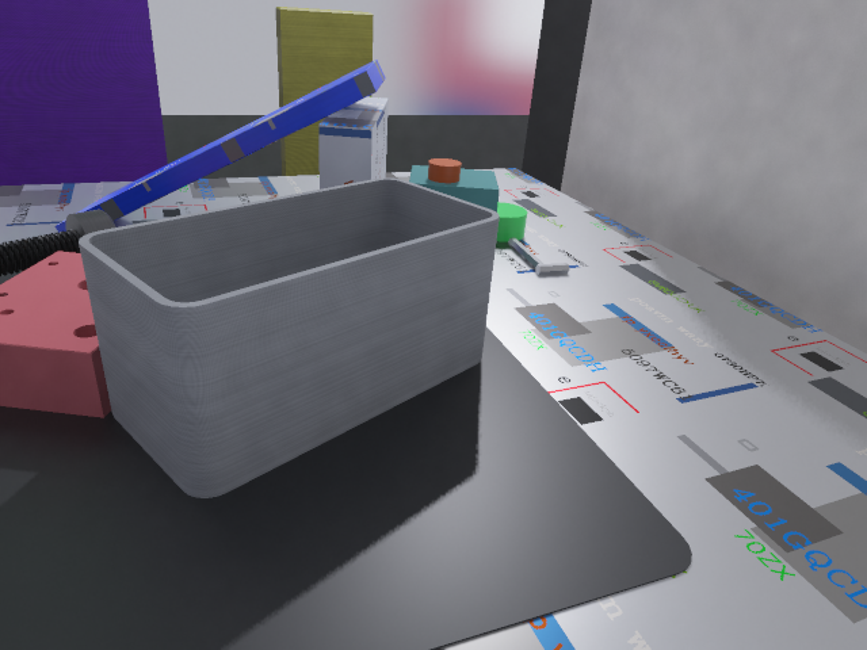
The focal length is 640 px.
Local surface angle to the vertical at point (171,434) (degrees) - 0 degrees
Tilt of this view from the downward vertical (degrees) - 62 degrees
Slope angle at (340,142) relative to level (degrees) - 90 degrees
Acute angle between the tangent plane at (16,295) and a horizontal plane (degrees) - 0 degrees
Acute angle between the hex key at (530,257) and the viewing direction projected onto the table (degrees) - 19 degrees
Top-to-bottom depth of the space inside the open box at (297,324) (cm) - 7.8 centimeters
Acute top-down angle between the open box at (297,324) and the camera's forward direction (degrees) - 42 degrees
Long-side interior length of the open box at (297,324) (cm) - 16.6 centimeters
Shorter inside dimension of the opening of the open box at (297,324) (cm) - 7.9 centimeters
